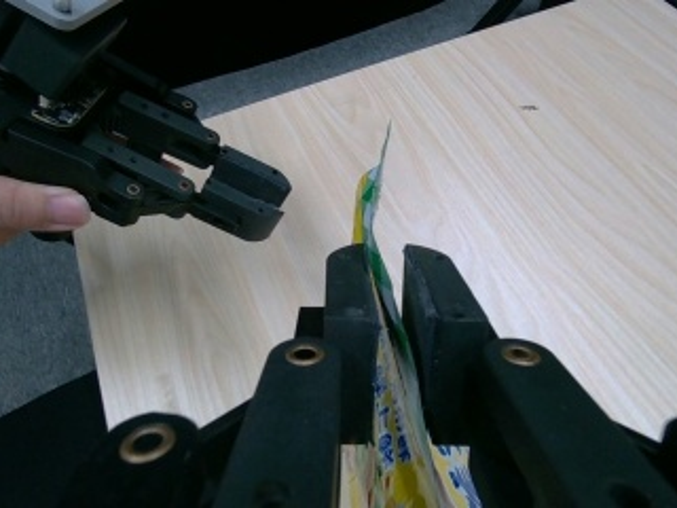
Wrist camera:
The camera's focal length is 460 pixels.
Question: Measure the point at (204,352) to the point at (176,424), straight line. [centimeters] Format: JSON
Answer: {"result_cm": 23.9}

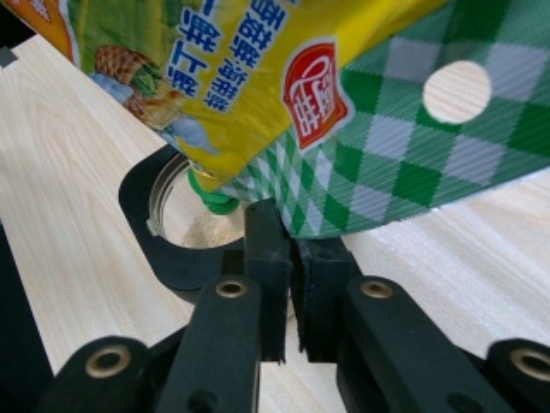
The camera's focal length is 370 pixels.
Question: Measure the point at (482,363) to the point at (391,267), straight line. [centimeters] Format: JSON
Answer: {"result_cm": 13.8}

